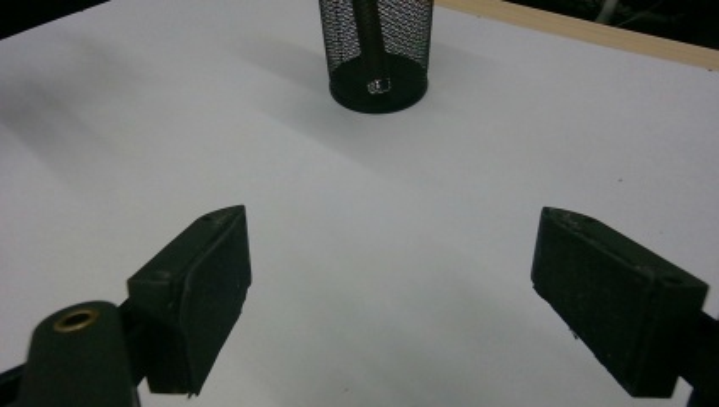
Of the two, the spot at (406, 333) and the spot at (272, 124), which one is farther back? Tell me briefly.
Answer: That would be the spot at (272, 124).
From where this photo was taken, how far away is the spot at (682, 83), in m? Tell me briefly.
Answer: Roughly 0.288 meters.
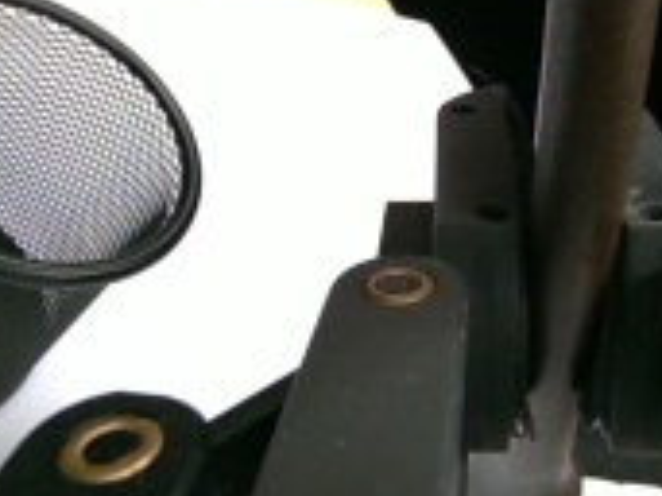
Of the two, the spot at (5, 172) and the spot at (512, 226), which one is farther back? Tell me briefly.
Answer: That would be the spot at (5, 172).
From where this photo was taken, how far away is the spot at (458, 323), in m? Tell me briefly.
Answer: Roughly 0.072 meters.
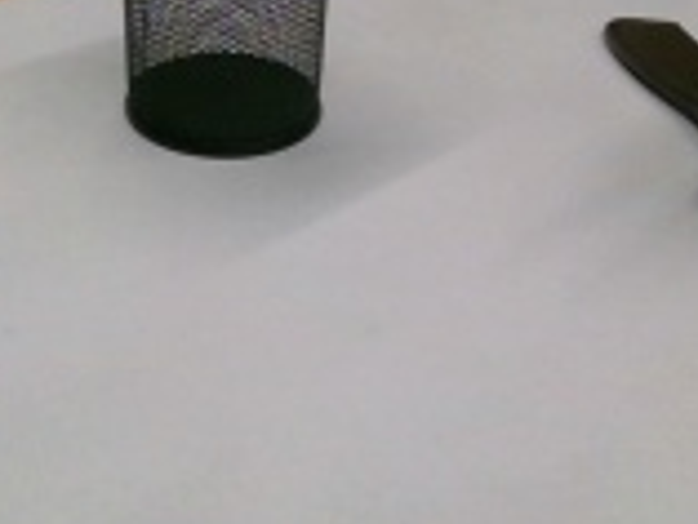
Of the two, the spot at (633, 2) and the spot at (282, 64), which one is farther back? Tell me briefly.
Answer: That would be the spot at (633, 2).
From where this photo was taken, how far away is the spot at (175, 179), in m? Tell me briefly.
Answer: Roughly 0.365 meters.
